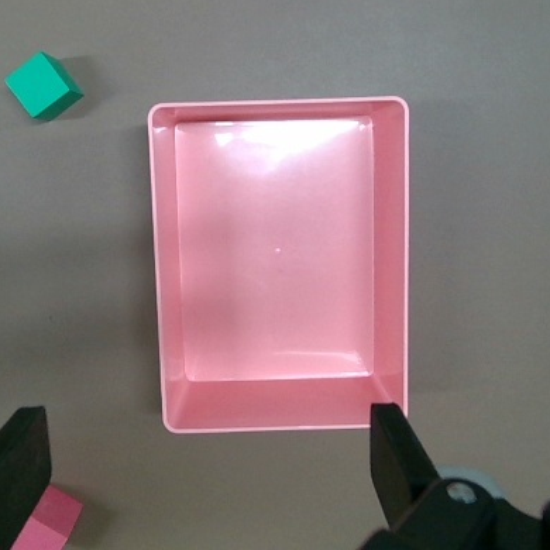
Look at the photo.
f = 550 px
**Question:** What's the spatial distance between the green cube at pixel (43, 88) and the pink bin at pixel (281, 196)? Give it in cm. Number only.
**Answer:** 27.3

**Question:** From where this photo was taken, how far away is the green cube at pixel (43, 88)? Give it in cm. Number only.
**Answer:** 55.1

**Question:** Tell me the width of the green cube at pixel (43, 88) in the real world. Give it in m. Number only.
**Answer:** 0.054

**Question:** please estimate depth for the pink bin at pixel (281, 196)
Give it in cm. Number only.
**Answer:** 60.7

